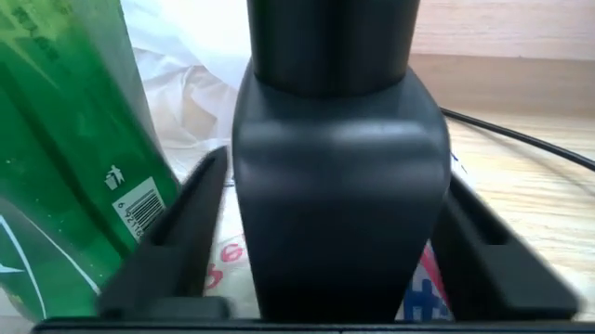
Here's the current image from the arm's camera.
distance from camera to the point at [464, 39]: 0.318 m
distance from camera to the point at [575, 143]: 0.228 m
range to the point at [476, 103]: 0.274 m
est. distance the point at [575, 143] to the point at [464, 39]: 0.152 m
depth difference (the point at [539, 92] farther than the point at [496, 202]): 0.110 m
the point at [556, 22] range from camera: 0.297 m
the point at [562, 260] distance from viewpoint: 0.151 m
